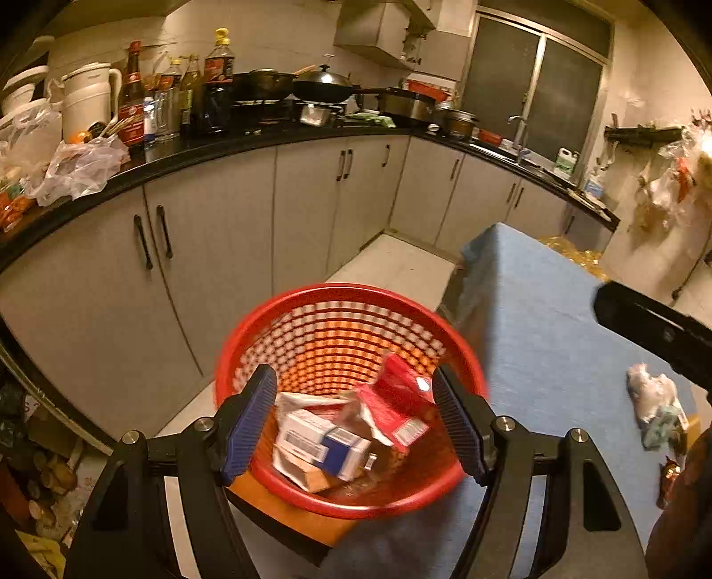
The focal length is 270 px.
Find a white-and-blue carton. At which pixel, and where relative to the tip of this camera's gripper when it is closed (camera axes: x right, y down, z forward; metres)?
[323,446], offset (-0.026, 0.095, 0.079)

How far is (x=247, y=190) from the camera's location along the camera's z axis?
63.9 cm

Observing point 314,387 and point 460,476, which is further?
point 314,387

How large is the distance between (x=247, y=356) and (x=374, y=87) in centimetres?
230.3

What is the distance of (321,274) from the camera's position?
51.56 inches

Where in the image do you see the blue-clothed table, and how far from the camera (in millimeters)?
[556,321], 298 millimeters

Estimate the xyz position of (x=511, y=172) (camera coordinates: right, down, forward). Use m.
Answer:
(0.907, -0.713, 1.273)

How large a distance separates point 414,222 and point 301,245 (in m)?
1.01

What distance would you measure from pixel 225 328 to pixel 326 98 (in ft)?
3.46

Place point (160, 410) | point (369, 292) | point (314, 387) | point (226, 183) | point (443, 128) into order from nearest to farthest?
1. point (369, 292)
2. point (314, 387)
3. point (226, 183)
4. point (160, 410)
5. point (443, 128)

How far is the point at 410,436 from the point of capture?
0.23m

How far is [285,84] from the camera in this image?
0.71 metres

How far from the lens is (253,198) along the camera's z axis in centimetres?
67.5

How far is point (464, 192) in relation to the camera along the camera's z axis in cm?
148.9

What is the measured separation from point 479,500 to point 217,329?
83.0 centimetres

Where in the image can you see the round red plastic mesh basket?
(312,307)

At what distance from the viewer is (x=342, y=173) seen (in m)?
1.02

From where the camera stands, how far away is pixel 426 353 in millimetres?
254

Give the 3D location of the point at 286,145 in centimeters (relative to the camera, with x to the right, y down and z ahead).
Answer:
(-19.3, -42.5, 67.7)

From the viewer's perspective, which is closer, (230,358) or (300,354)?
(230,358)

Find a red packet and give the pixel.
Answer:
(396, 401)
